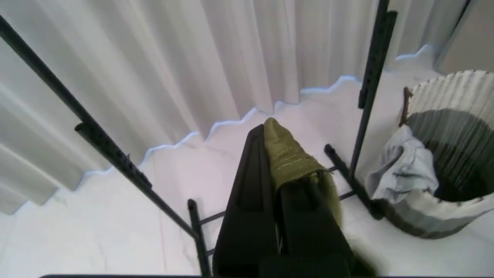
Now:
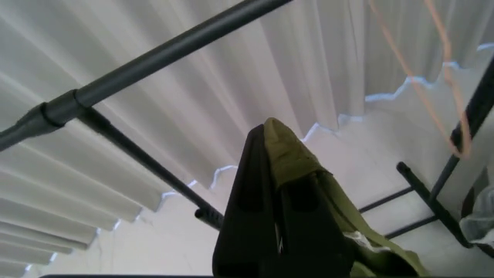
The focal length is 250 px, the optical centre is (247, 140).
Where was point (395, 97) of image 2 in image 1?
[329, 92]
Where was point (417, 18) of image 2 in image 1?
[344, 13]
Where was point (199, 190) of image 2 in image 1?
hidden
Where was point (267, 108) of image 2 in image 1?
[205, 84]
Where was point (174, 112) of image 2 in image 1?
[101, 70]
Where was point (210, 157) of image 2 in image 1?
[142, 132]
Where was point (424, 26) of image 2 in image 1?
[350, 23]
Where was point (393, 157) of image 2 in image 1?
[321, 140]
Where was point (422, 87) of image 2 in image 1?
[353, 85]
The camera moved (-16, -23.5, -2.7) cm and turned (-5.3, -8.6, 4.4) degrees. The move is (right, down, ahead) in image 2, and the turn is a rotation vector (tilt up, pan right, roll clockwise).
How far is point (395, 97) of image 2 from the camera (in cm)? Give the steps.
Same point in image 1: (329, 92)
Lens distortion: small
With the camera's turn undone = (329, 92) rotated by (5.3, 8.6, -4.4) degrees = (370, 55)
Shift in y = 55 - 97 = -42 px
Pixels from centre = 55 - 140 = -85 px
Depth = (focal length * move down - pixels from centre * move ahead) / shift = (250 * (-23.5) - (-85) * (-2.7)) / (-42) = (-5875 - 229.5) / (-42) = -6104.5 / (-42) = 145.3 cm
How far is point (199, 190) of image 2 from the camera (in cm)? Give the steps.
Same point in image 1: hidden, so can't triangulate
Depth by eye: about 153.4 cm
